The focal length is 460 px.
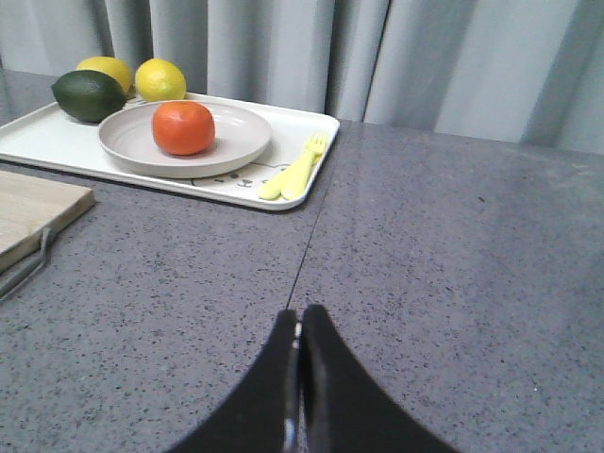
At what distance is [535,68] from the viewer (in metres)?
0.614

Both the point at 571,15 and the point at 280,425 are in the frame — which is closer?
the point at 280,425

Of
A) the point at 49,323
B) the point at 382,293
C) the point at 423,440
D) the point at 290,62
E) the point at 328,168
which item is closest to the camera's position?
the point at 423,440

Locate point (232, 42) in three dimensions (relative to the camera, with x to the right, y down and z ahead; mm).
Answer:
(-98, -255, 690)

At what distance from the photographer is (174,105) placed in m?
0.520

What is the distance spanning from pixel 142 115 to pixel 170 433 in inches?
17.31

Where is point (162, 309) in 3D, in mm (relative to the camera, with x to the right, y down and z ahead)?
(-98, 67, 335)

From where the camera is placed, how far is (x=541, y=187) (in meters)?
0.550

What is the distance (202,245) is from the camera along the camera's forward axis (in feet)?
1.323

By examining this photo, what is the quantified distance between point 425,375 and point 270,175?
0.287 m

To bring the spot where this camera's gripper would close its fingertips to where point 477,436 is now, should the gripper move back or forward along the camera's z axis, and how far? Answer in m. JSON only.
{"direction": "forward", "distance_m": 0.153}

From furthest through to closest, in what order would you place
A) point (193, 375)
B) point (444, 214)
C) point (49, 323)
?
point (444, 214)
point (49, 323)
point (193, 375)

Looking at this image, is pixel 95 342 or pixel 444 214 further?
pixel 444 214

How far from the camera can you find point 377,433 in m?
0.064

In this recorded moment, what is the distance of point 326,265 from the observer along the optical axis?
392mm

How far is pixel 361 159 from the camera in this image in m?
0.581

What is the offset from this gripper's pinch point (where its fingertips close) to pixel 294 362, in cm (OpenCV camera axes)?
(-0.4, -0.4, -2.9)

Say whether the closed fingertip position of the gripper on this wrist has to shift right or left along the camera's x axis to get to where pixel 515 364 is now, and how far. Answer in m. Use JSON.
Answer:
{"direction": "right", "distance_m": 0.143}

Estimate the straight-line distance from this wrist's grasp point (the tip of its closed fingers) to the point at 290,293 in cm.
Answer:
24.5

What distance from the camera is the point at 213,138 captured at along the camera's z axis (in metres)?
0.547

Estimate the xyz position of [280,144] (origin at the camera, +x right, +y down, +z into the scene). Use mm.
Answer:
(-23, -91, 594)

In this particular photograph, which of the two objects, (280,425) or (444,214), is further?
(444,214)

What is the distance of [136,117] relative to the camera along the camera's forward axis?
0.590 meters

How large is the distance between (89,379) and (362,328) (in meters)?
0.181

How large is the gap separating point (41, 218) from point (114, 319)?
132 millimetres

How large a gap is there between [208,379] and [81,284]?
134 millimetres

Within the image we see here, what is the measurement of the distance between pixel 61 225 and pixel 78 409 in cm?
18.9
